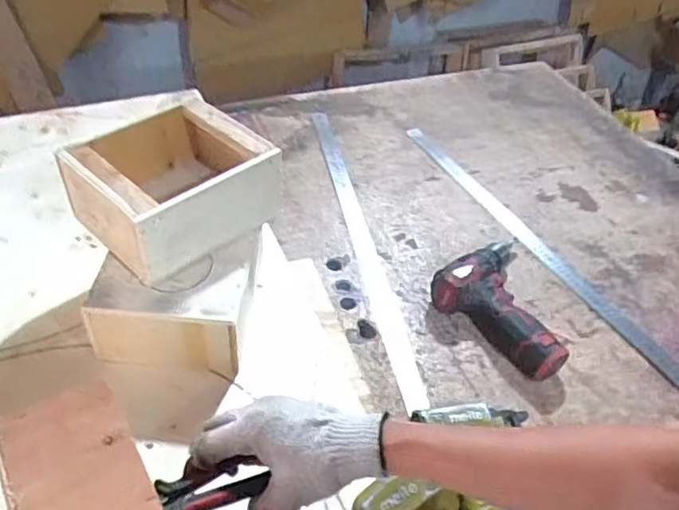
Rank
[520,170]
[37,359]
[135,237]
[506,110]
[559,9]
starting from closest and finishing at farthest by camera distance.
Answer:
1. [135,237]
2. [37,359]
3. [520,170]
4. [506,110]
5. [559,9]

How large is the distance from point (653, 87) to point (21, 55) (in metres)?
1.841

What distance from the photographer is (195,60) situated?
5.747 feet

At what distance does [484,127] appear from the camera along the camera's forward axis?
1.144 m

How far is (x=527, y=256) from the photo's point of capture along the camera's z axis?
35.46 inches

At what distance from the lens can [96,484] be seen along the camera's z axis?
44.3 cm

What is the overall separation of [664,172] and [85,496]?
3.244ft

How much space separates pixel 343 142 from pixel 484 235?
1.063 ft

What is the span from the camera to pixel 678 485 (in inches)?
16.07

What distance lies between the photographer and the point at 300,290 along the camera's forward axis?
0.832 metres

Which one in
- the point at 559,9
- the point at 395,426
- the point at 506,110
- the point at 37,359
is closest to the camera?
the point at 395,426

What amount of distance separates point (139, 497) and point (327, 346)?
348mm

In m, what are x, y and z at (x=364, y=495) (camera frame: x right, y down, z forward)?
(0.023, 0.223, 0.571)

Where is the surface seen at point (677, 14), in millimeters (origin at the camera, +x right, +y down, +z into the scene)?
(968, -688, 1761)

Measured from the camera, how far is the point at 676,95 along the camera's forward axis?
2000 millimetres

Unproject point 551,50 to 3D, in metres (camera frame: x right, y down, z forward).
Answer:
(0.596, -0.576, 1.734)

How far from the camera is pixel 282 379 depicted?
0.711 meters

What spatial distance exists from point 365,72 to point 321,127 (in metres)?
0.835

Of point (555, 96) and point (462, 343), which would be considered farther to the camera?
point (555, 96)

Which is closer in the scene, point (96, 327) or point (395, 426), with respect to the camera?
point (395, 426)

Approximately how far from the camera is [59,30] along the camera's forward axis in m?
1.496

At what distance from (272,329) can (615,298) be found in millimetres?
479
